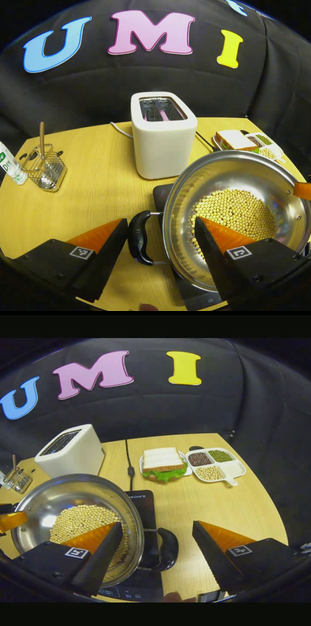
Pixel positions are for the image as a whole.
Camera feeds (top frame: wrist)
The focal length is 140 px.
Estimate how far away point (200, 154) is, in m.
0.393
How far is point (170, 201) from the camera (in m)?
0.148
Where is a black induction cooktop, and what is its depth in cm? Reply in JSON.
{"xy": [160, 194], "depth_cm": 24.3}
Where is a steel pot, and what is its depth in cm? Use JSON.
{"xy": [230, 176], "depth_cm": 22.6}
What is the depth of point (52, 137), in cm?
45.3
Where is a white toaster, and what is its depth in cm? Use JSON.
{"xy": [161, 134], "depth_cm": 23.1}
